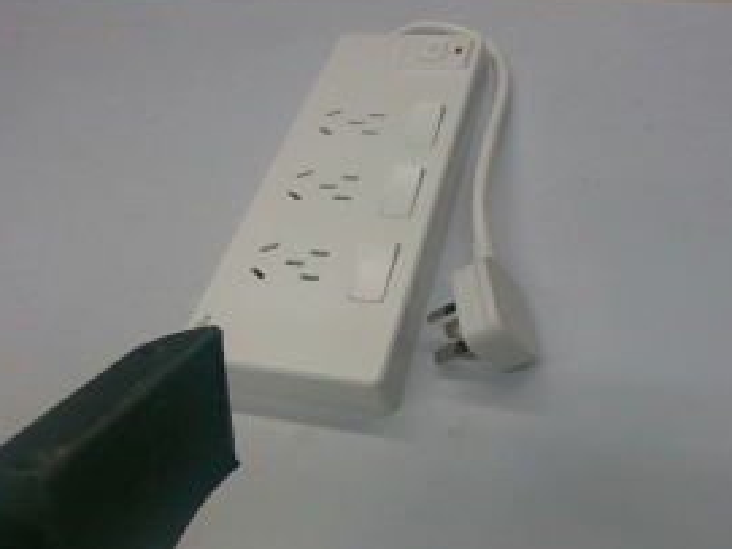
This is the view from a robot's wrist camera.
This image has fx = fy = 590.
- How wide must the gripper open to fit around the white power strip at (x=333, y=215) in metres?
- The white power strip at (x=333, y=215) has a width of 0.090 m.
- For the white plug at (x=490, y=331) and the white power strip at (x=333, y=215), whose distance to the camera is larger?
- When the white plug at (x=490, y=331) and the white power strip at (x=333, y=215) are compared by camera distance, the farther is the white power strip.
